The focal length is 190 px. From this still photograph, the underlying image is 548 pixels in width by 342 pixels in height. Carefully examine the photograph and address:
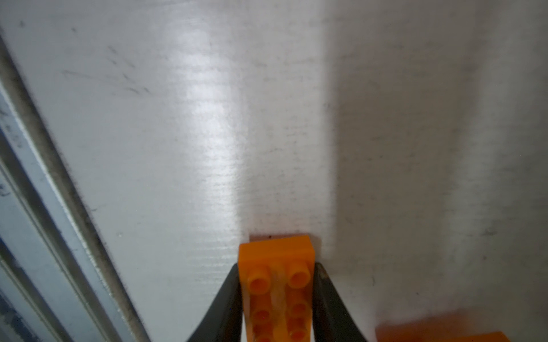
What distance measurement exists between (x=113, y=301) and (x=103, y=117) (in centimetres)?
9.7

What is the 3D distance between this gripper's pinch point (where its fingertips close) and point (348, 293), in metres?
0.041

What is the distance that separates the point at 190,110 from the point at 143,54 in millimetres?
22

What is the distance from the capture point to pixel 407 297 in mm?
106

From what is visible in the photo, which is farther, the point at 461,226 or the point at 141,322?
the point at 141,322

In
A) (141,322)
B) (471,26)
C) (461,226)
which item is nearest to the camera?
(471,26)

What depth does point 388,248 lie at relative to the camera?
9.5 cm

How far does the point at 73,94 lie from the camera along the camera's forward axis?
0.227 ft

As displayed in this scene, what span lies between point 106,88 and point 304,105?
0.071m

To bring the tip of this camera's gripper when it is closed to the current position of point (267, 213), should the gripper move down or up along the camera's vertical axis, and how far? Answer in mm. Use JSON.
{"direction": "up", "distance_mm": 31}

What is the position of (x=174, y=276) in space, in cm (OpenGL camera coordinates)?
(-5.4, -5.3, -9.9)

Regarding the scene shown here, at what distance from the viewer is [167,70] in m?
0.067

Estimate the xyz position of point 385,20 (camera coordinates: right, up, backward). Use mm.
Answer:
(35, 45, -62)

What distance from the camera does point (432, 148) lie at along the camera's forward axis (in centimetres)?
7.7

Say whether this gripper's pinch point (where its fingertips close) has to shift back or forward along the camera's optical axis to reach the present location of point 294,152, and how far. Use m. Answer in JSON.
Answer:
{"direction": "back", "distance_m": 0.018}

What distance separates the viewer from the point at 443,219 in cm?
8.9

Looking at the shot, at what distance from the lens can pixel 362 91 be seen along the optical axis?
0.070 metres

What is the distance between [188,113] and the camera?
71 mm

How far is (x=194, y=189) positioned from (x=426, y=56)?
99 millimetres

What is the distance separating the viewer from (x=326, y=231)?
0.297 ft

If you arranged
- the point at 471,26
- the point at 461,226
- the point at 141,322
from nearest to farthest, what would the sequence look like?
the point at 471,26
the point at 461,226
the point at 141,322

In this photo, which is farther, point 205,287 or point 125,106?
point 205,287

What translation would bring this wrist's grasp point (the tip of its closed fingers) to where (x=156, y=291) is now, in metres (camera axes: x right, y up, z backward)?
(-0.066, -0.012, -0.008)

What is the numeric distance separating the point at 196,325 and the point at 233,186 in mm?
89

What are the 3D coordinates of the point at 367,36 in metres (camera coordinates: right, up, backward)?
(0.029, 0.041, -0.064)

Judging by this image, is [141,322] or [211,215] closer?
[211,215]

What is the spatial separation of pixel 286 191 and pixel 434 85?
0.066 metres
